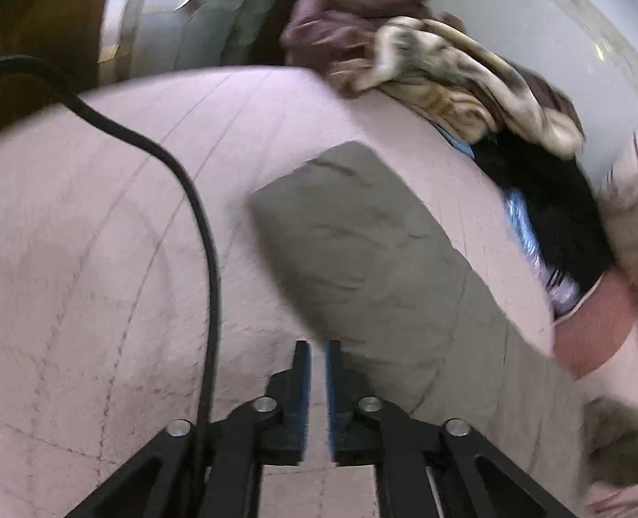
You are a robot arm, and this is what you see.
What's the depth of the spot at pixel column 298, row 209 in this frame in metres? Roughly 0.17 meters
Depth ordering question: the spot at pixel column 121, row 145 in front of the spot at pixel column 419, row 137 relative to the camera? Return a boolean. True
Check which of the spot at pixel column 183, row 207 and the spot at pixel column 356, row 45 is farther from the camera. The spot at pixel column 356, row 45
